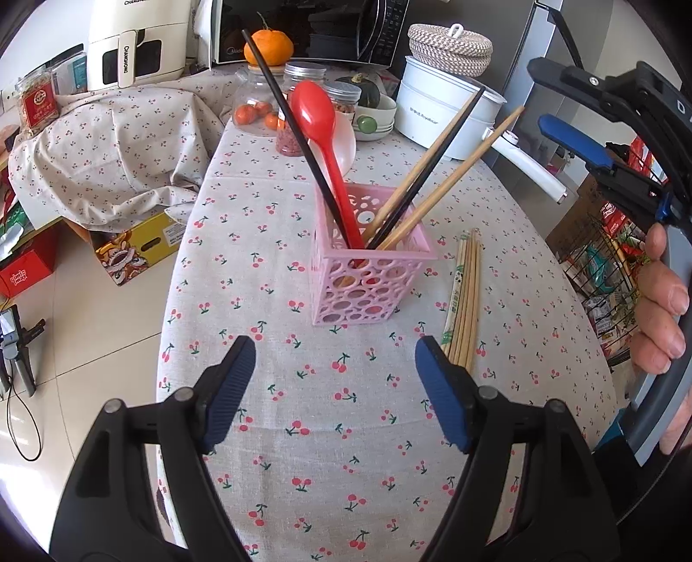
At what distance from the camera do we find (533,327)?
267 mm

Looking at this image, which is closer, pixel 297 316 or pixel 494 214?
pixel 297 316

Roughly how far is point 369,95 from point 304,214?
11.19 inches

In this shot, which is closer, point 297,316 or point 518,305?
point 297,316

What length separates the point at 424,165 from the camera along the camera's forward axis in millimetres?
185

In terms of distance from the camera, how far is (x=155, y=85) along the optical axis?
0.332 metres

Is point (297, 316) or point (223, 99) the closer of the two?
point (297, 316)

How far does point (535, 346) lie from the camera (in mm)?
250

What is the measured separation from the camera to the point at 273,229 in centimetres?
29.0

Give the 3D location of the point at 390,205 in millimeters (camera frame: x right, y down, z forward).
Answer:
(44, -52, 201)

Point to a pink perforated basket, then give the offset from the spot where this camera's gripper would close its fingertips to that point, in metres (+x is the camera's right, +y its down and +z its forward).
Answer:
(368,281), offset (0.024, -0.028, 0.058)

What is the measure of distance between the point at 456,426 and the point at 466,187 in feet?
1.556

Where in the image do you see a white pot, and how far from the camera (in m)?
[446,113], 0.401 m

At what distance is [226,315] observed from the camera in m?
0.218

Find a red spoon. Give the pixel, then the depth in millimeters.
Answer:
(320, 130), 153 millimeters

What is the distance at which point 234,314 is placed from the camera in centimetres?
22.1

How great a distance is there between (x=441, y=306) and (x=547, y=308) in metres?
0.197

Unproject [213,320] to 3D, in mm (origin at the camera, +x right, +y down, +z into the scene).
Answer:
(-106, 43, 213)

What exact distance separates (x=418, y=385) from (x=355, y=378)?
0.058 m

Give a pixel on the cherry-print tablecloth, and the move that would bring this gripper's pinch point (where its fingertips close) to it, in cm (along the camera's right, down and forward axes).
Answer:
[303, 389], offset (-2.4, 5.7, 6.2)

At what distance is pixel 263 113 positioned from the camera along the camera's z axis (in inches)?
15.58
